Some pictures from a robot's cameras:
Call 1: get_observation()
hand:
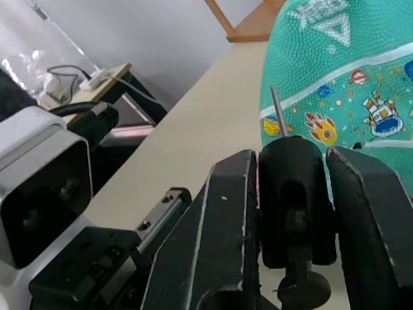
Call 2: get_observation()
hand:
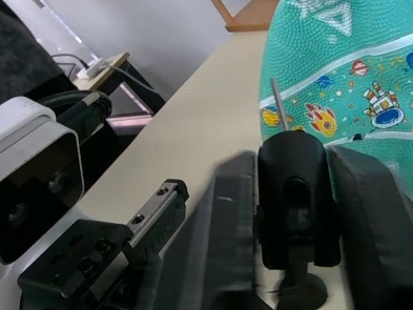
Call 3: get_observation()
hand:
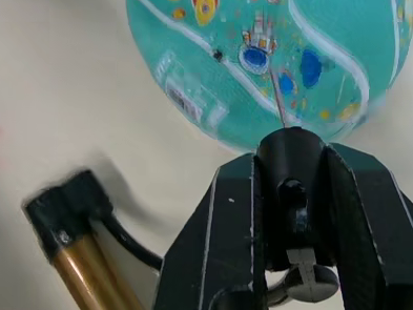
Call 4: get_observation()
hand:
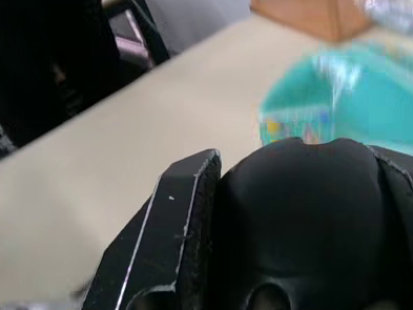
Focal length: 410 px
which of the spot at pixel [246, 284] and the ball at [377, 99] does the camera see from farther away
ball at [377, 99]

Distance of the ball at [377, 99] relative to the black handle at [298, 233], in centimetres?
24.4

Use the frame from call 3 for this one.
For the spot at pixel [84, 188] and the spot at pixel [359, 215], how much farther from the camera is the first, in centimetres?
19.4

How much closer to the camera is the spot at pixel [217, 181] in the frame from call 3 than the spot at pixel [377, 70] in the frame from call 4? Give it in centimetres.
19.5

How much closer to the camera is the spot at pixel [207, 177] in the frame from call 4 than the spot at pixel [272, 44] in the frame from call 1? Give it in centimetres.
21.0

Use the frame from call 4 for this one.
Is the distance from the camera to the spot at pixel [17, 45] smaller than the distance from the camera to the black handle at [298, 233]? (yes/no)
no

